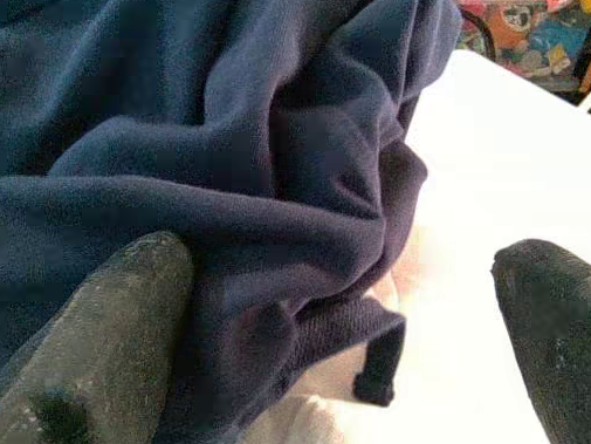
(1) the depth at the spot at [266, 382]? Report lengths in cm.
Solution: About 10.0cm.
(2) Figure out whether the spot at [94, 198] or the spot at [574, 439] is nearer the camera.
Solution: The spot at [574, 439].
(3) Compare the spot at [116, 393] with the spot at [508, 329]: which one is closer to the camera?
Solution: The spot at [116, 393].
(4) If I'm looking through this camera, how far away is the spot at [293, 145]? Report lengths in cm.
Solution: About 10.6cm.
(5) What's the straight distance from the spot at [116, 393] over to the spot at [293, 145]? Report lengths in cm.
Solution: About 6.2cm.
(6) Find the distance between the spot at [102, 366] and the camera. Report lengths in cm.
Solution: About 6.1cm.
